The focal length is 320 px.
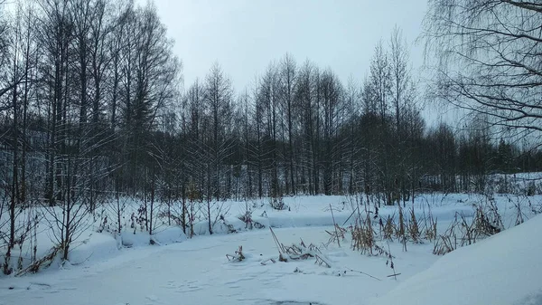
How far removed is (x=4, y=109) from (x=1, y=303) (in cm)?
471

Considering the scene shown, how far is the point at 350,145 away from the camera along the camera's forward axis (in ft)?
74.9

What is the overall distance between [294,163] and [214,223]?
17.3m

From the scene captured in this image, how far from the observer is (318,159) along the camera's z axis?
68.8ft

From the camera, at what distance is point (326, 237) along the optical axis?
7.46 m

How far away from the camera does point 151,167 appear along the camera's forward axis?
10.1m

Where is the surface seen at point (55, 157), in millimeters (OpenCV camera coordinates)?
(-5418, 114, 8070)

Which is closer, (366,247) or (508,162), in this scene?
(366,247)

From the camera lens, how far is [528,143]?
21.4 ft

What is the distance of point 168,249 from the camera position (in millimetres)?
6645

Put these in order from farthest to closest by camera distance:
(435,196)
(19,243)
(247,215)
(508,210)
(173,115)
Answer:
(173,115) → (435,196) → (508,210) → (247,215) → (19,243)

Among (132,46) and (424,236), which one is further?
(132,46)

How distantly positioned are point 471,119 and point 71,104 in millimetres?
8486

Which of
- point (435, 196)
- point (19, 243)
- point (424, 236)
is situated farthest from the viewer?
point (435, 196)

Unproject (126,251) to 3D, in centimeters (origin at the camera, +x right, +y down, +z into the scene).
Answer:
(-286, 195, 636)

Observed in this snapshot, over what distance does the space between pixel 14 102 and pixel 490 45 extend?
30.1ft

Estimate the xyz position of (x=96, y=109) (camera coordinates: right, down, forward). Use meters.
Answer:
(-7.71, -1.91, 14.15)

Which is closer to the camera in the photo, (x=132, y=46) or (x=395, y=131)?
(x=395, y=131)

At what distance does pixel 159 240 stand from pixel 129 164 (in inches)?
382

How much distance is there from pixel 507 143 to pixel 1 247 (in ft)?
30.6

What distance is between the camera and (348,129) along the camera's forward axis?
23.9 metres

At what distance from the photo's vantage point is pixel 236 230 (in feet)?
28.7

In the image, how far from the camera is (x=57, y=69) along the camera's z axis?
9.66 metres
